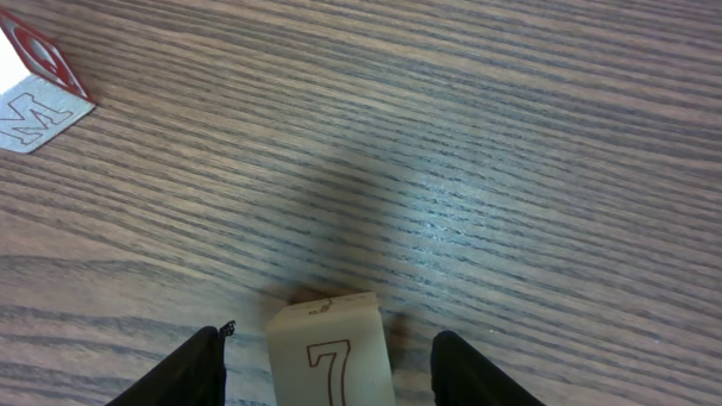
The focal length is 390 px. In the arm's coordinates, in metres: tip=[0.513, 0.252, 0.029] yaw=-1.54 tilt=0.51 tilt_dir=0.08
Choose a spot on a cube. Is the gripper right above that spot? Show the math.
Cube: pixel (25, 95)
Going straight down, the gripper lands at: (337, 354)
Offset right in the image: about -0.094 m
Offset up in the image: about 0.071 m
Image right, in the arm's axes = (cos(yaw), sin(yaw)) = (cos(-1.54), sin(-1.54)) = (0.031, -1.000)
Image up, in the arm's axes = (-sin(yaw), cos(yaw)) = (1.000, 0.031)
Move = offset right * image right + offset up * image up = -0.094 * (0.031, -1.000) + 0.071 * (1.000, 0.031) = (0.068, 0.096) m
Target = tip + move = (0.513, 0.252) + (0.068, 0.096) = (0.581, 0.348) m
Length of the move = sqrt(0.068^2 + 0.096^2) = 0.118 m
Lined up (within 0.02 m)? 0.118 >= 0.02, so no
